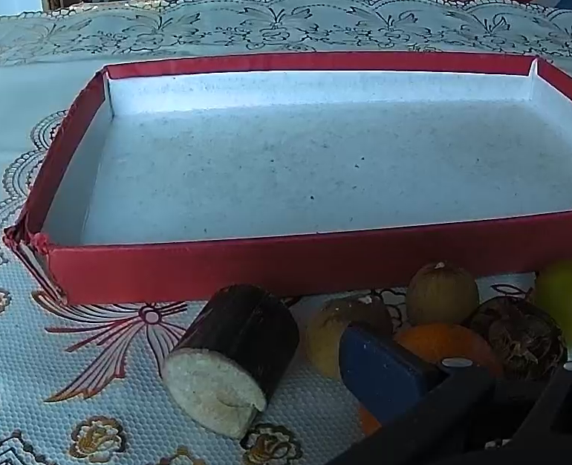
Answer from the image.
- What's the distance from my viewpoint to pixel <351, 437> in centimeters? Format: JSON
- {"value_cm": 16.6}
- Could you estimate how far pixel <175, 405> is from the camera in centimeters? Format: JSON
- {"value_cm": 17.2}
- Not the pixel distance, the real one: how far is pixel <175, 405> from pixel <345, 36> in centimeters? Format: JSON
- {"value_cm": 42.5}
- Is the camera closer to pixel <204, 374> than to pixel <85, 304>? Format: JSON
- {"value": true}
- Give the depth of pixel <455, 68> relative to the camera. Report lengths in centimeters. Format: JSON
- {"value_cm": 36.7}
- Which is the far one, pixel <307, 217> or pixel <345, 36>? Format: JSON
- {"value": "pixel <345, 36>"}
